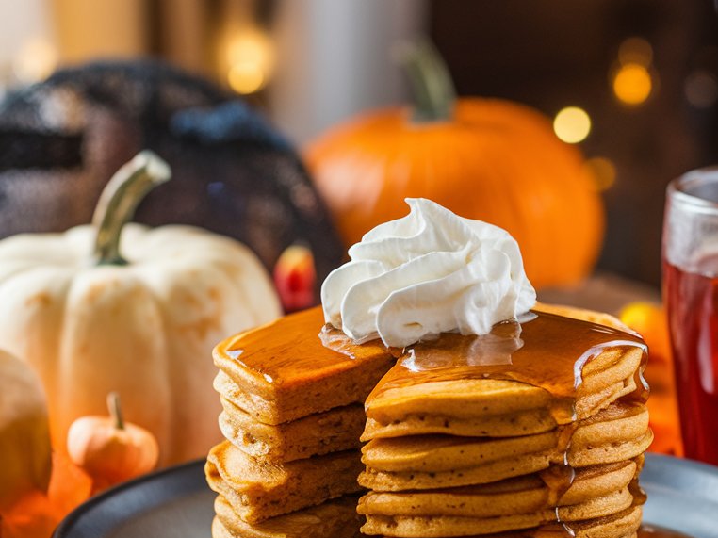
sensor-to-orange pumpkin near (x=465, y=171) distance: 1194 mm
depth at the pancake near (x=433, y=471): 579 mm
